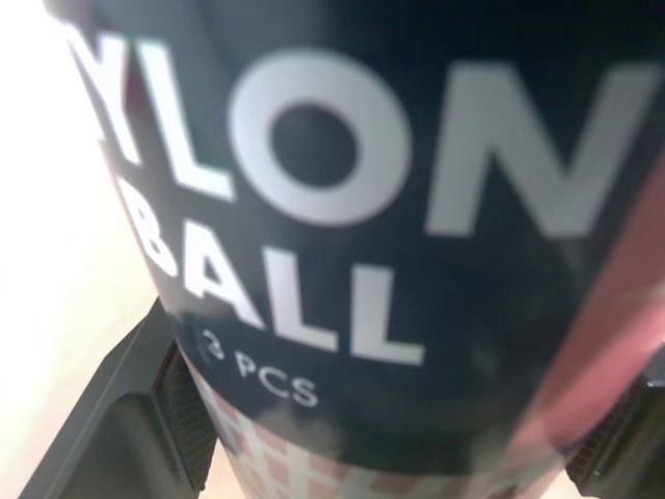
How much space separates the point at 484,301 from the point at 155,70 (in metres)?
0.038

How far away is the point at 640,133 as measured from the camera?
32 mm

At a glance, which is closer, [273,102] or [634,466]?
[273,102]

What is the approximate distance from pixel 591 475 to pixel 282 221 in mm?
64

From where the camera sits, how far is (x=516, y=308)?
0.040 m

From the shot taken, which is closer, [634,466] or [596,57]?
[596,57]

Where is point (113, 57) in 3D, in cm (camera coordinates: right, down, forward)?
(-2.1, -1.8, 3.9)

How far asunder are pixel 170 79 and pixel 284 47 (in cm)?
1.2

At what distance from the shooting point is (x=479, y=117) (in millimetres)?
32

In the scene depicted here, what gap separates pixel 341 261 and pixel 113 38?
30 mm

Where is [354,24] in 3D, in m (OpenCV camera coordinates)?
(0.002, -0.016, 0.029)

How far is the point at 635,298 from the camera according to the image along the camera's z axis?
1.69 inches

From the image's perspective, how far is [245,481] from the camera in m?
0.063

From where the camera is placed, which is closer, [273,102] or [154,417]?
[273,102]

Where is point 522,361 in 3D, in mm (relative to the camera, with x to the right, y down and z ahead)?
(22, 13, 47)

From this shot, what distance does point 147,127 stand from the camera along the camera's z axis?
41mm

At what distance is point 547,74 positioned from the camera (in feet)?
0.099

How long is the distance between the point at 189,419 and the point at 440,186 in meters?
0.054

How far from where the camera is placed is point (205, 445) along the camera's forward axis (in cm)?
6.9

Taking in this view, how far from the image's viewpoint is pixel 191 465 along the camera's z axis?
65mm
